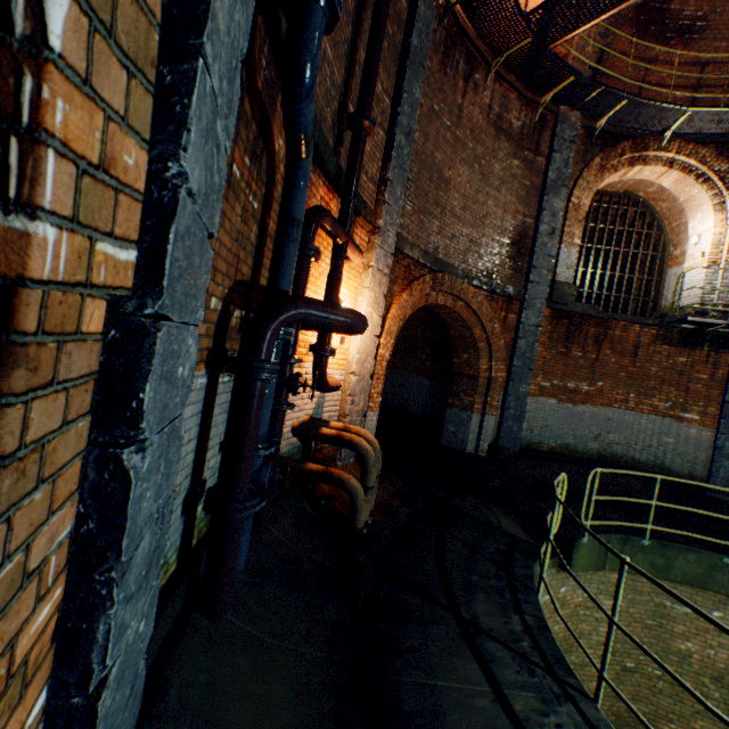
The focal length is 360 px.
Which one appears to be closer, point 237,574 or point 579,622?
point 237,574

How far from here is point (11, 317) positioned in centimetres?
53

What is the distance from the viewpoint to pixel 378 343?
23.5 ft

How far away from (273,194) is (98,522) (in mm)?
3161

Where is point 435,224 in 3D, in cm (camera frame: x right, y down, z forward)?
(160, -313, 819)

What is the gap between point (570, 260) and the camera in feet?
33.4

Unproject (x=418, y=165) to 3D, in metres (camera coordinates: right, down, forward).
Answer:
(1.10, -4.06, 7.44)

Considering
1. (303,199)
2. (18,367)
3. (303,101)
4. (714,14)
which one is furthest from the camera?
(714,14)

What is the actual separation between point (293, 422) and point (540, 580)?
3.68 m

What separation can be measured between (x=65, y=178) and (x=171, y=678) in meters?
2.71

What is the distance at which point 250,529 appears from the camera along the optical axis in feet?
10.8

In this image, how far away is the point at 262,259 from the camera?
3449mm

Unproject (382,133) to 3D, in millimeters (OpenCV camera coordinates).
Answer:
(301, -3938, 6223)

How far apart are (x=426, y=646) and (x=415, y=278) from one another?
6.42 meters

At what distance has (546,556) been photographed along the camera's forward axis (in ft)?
14.3

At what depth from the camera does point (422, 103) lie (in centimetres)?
721

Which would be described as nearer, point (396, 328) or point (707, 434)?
point (396, 328)

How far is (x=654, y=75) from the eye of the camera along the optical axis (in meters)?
9.90

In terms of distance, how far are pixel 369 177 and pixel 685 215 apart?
37.6 feet

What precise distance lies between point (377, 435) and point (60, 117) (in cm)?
1182

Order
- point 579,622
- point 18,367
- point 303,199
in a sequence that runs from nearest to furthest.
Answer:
1. point 18,367
2. point 303,199
3. point 579,622

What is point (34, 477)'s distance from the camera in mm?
646

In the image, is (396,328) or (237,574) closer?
(237,574)
